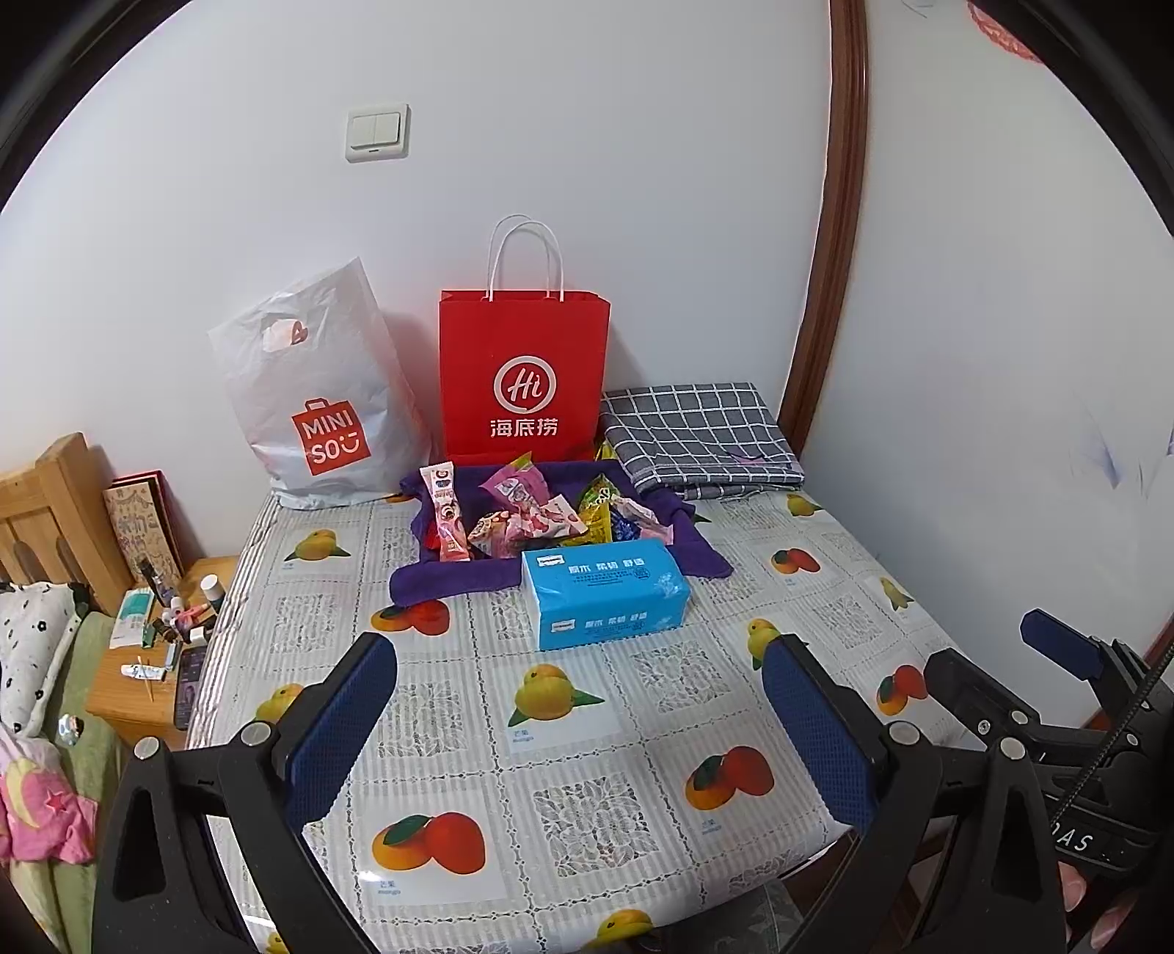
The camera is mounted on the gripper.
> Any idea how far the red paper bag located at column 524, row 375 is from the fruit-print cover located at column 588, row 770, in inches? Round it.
Approx. 19 in
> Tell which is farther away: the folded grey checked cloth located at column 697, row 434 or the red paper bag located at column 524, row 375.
The folded grey checked cloth
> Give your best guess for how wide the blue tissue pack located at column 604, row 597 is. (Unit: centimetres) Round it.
Approx. 10 cm
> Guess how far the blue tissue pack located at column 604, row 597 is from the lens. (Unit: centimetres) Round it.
Approx. 41 cm
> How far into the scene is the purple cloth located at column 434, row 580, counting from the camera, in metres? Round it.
Approx. 0.46 m
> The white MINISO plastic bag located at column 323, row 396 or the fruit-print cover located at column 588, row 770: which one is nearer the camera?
The fruit-print cover
